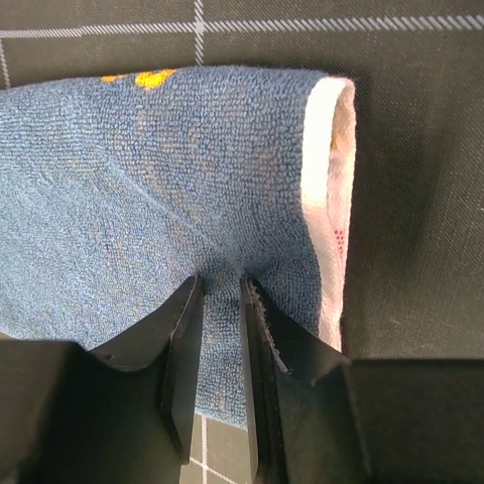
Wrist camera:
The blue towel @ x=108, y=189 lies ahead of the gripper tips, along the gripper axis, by 2.9cm.
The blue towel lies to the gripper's left.
